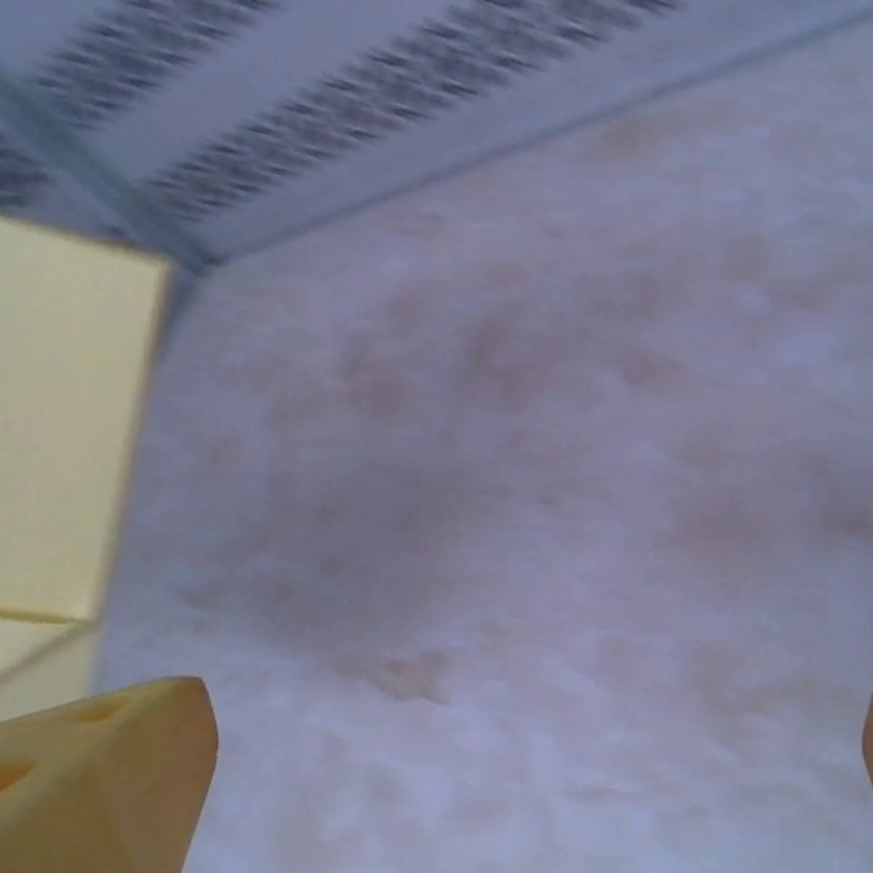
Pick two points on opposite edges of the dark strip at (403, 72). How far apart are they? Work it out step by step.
True size ≈ 6.8 cm
Endpoints: (391, 44), (425, 120)
Size in the image = √((425 - 391)² + (120 - 44)²) = 83 px
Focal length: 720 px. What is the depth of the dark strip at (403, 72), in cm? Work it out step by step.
Depth = focal length · true size / size in the image = 720 · 6.8 / 83 = 59.0 cm
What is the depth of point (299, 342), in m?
0.623
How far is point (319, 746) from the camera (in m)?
0.369
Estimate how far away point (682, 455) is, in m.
0.345
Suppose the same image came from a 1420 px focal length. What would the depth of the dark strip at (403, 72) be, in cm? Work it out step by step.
Depth = focal length · true size / size in the image = 1420 · 6.8 / 83 = 116.3 cm
